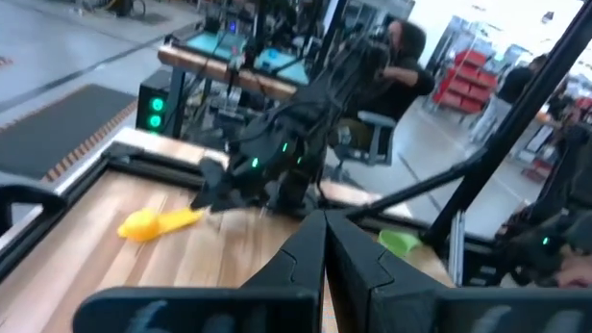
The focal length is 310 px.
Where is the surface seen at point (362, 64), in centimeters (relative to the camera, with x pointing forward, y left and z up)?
(56.1, -12.0, 18.2)

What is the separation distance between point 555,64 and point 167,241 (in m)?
0.727

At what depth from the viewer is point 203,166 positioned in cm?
45.9

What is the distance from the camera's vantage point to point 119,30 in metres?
4.597

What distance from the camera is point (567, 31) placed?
0.530m

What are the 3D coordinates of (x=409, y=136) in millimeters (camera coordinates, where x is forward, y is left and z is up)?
(4745, -1740, 461)

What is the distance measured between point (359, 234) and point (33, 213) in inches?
20.69

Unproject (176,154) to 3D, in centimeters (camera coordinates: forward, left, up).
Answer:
(70.0, 26.8, 2.7)

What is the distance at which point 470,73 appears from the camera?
18.007ft

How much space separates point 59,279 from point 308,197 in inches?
17.97

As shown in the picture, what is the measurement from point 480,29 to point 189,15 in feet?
17.340

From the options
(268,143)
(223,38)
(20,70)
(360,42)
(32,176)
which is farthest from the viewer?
(20,70)

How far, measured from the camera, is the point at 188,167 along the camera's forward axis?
65.6 cm

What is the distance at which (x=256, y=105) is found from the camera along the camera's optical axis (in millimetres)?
2922

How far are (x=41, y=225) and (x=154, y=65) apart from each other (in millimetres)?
3869

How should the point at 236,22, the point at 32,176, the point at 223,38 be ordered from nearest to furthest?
the point at 32,176 → the point at 223,38 → the point at 236,22

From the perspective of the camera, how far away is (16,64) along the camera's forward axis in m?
2.665

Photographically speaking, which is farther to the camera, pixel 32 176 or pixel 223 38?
pixel 223 38

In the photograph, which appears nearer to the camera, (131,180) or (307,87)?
(307,87)

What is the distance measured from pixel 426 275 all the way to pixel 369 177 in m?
3.041

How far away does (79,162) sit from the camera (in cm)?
189.7

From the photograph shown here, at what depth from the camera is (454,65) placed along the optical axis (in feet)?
17.983

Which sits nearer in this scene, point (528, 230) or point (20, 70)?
point (528, 230)
